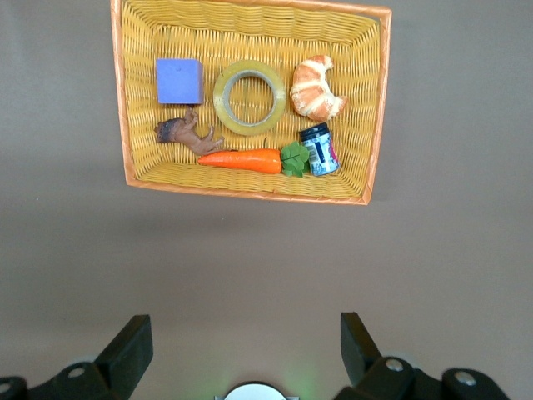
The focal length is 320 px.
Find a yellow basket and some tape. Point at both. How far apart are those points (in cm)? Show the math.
Yellow basket: at (278, 33), depth ≈ 50.5 cm
Tape: at (245, 68), depth ≈ 48.5 cm
Gap across the image ≈ 8.2 cm
Depth gap = 50.5 - 48.5 = 2.0 cm
Total distance = sqrt(gap across the image^2 + depth gap^2) = sqrt(8.2^2 + 2.0^2) = 8.4 cm
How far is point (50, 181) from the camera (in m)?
0.572
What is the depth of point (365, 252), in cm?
60.8
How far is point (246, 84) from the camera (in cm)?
53.7
